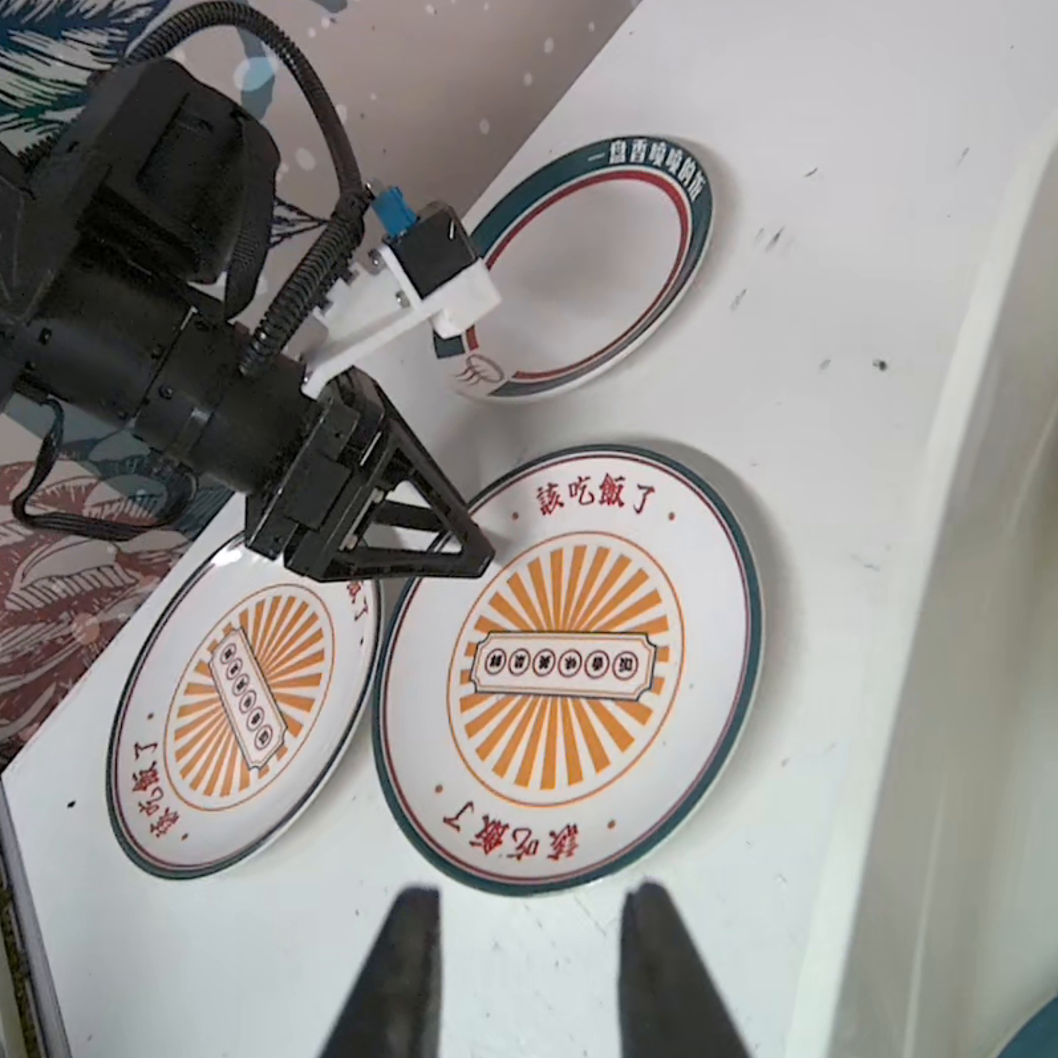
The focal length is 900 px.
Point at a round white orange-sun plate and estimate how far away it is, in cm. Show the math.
Location: (563, 702)
Endpoints: (434, 860), (708, 486)
Size in the image = √((708 − 434)² + (860 − 486)²) = 464 px
True size ≈ 18.3 cm
Distance from the camera = focal length × true size ÷ size in the image = 900 × 18.3 ÷ 464 = 35.5 cm
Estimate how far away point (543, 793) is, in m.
0.35
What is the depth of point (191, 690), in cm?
48.8
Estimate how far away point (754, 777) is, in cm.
31.7
